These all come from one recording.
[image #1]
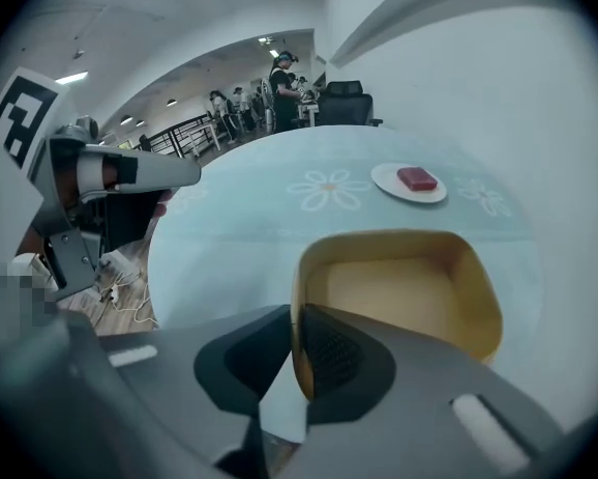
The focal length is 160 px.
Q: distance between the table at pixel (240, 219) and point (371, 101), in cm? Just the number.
155
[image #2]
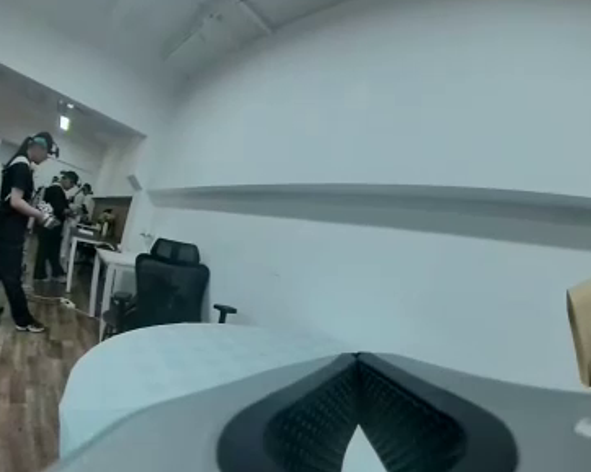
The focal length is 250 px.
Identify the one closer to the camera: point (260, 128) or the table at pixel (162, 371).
table at pixel (162, 371)
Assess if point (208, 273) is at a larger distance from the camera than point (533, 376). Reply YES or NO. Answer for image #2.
YES
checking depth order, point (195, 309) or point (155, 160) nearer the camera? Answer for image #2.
point (195, 309)
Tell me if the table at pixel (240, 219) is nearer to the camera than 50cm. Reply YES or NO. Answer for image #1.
YES
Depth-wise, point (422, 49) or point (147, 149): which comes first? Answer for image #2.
point (422, 49)
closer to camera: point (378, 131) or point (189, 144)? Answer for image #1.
point (378, 131)
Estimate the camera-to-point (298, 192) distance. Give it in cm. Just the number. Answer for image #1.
29
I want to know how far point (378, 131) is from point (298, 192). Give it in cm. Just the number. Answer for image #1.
57
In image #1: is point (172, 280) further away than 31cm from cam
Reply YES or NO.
NO
